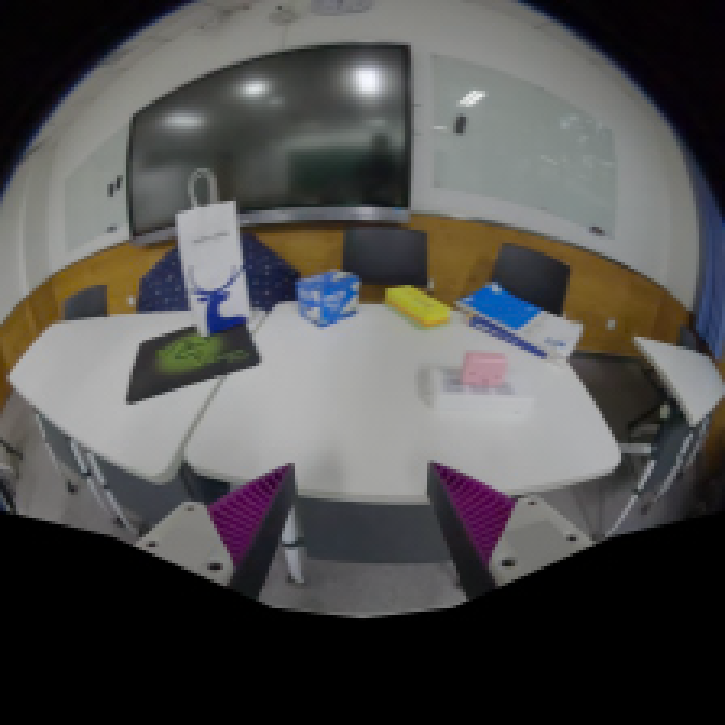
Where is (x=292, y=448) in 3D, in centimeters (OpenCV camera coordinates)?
(-9.1, 11.3, 35.1)

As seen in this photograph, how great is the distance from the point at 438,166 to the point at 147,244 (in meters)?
2.007

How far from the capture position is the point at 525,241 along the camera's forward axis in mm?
1461

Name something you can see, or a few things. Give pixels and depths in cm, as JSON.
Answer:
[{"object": "white paper bag", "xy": [211, 260], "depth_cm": 50.1}, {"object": "dark flat mat", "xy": [182, 360], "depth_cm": 48.4}, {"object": "dark wall screen", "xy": [299, 124], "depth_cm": 102.1}, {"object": "blue box", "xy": [328, 299], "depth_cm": 58.0}, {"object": "table", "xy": [341, 406], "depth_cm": 41.8}]

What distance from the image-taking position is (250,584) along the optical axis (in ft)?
0.228

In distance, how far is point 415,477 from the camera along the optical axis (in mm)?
320

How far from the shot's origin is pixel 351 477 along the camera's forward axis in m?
0.319

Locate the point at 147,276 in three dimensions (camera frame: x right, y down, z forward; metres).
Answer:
(-0.986, -0.387, 0.963)

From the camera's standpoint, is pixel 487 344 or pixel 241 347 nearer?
pixel 241 347

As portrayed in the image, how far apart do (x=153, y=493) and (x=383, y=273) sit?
1314mm

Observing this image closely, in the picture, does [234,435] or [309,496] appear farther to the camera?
[234,435]

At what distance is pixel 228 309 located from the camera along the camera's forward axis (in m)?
0.574

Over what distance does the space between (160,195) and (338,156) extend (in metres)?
1.143

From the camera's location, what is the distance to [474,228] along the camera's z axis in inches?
57.23

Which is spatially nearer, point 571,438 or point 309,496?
point 309,496

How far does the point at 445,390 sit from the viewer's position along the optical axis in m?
0.408

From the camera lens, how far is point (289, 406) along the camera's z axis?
41.3 cm

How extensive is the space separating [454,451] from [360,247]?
3.872ft
